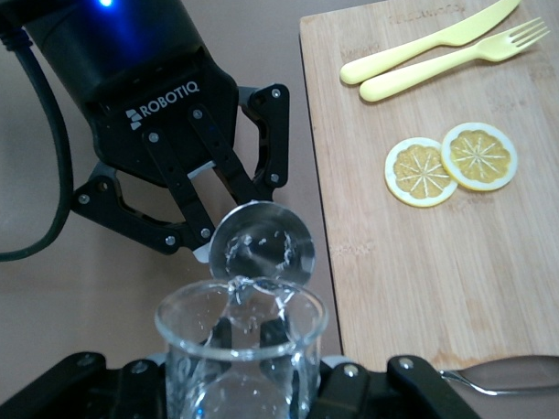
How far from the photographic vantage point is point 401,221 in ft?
0.909

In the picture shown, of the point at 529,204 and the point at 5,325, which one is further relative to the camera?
the point at 5,325

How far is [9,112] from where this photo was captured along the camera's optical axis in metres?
0.401

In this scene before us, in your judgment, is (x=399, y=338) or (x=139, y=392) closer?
(x=139, y=392)

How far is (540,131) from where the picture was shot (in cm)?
28.1

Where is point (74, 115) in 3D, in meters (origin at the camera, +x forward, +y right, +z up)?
(0.384, -0.225, 0.103)

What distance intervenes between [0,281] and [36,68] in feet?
0.934

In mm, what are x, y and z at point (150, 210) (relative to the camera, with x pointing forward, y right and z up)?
(336, -123, -1)

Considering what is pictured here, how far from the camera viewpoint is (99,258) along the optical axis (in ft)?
1.083

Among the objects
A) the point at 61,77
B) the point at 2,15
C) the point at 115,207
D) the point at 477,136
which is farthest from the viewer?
the point at 477,136

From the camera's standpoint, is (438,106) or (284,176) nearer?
(284,176)

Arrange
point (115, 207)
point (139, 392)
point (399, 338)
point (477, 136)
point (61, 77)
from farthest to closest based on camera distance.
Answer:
point (477, 136) > point (399, 338) > point (115, 207) > point (61, 77) > point (139, 392)

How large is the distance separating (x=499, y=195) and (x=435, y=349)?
126 millimetres

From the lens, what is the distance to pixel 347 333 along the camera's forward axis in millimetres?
260

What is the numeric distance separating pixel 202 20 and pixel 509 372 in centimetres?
43.6

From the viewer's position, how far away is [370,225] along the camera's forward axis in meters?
0.280

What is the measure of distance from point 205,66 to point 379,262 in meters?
0.187

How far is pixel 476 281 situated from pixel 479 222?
0.146ft

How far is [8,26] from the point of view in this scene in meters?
0.132

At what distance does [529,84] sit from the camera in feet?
0.960

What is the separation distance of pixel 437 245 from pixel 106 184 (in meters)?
0.229

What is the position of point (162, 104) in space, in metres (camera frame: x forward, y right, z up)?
(0.166, -0.055, 0.050)

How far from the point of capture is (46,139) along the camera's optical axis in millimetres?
381
